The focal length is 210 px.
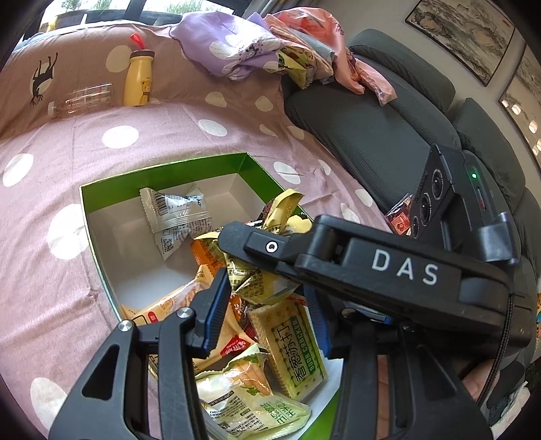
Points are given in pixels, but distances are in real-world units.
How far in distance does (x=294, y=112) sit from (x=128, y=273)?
2.429ft

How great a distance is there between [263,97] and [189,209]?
61.4 centimetres

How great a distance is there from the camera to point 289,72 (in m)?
0.614

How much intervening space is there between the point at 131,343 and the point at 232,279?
6.0 centimetres

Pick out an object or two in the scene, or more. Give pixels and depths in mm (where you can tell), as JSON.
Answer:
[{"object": "small red packet", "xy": [399, 219], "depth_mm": 539}, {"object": "soda cracker pack", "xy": [290, 346], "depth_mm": 152}, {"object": "yellow bear bottle", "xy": [139, 81], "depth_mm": 306}, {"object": "clear plastic bottle", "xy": [81, 102]}, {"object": "green-rimmed white box", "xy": [163, 170], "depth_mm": 180}, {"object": "grey sofa", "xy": [372, 129], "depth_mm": 612}]

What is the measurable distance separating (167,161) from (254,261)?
25.5cm

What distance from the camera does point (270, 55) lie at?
0.450 m

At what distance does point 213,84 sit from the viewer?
47.6 centimetres

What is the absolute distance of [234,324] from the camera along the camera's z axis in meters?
0.154

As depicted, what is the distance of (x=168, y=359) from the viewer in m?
0.051

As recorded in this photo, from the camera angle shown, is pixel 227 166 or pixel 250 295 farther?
pixel 227 166

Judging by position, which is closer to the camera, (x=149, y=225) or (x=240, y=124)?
(x=149, y=225)

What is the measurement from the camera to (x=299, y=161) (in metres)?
0.510

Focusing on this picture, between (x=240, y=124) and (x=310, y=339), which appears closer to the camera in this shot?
(x=310, y=339)

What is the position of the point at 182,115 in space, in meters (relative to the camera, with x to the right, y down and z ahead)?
(-0.190, -0.226, 0.375)

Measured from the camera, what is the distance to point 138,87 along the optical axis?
1.020 ft

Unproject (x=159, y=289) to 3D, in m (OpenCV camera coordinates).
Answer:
(-0.106, 0.065, 0.169)

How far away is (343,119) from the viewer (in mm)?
640
